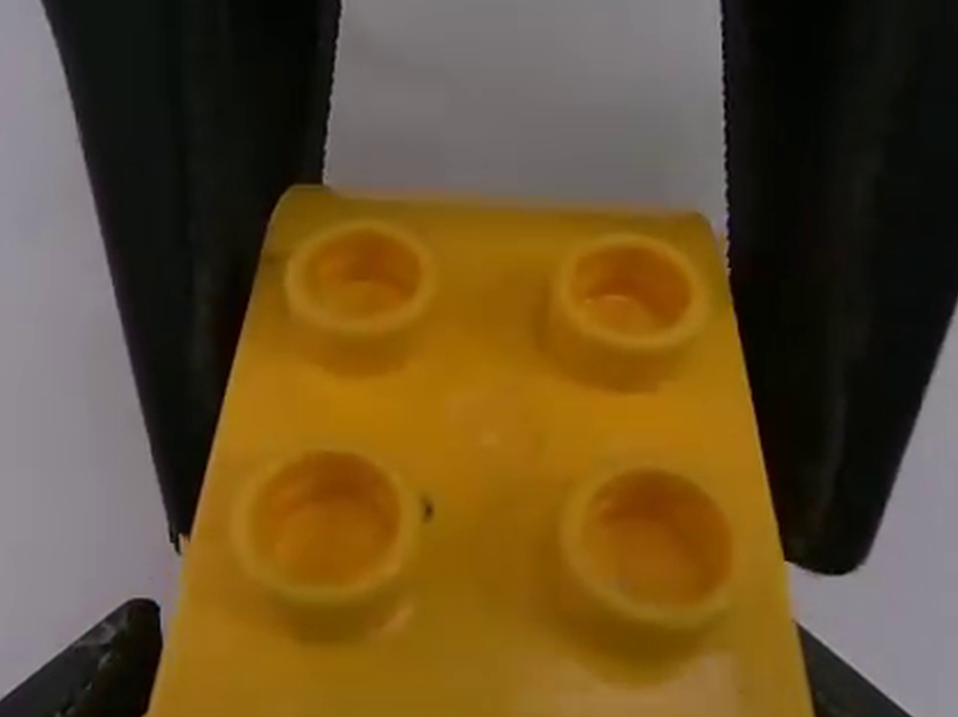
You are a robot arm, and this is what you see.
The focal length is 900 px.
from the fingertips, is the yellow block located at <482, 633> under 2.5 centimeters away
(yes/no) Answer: no
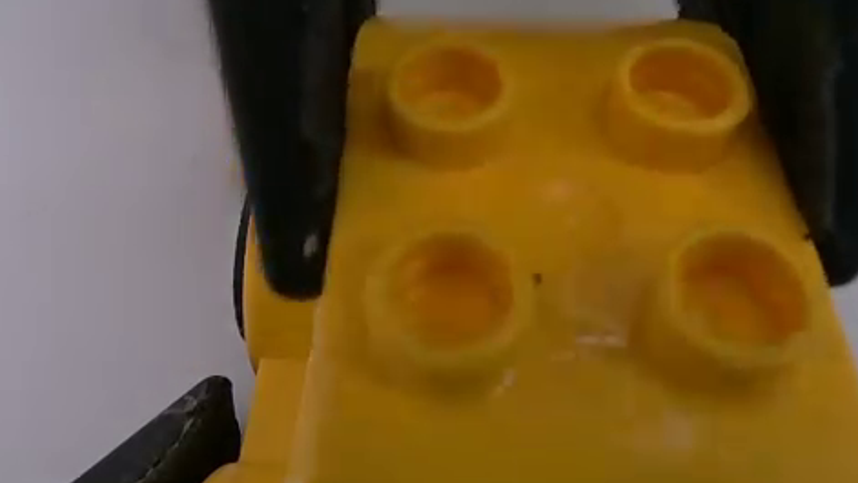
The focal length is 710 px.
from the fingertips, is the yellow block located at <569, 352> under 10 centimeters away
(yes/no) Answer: yes
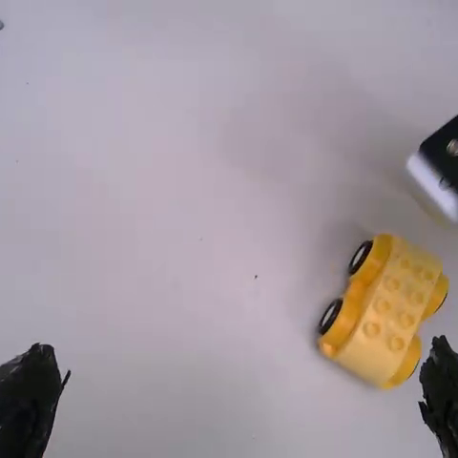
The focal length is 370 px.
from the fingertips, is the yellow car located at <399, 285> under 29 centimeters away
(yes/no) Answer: yes
